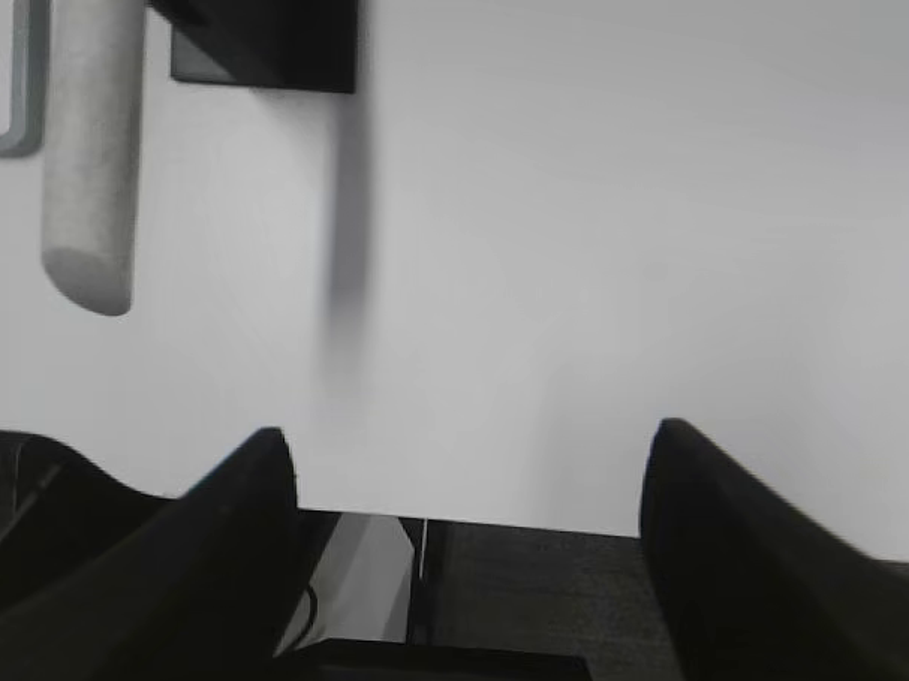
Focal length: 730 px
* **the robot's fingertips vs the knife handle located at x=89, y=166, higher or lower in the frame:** lower
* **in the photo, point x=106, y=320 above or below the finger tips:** above
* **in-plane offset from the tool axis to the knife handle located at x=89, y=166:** left by 89mm, then up by 36mm
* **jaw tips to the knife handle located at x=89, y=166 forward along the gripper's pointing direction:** 78mm
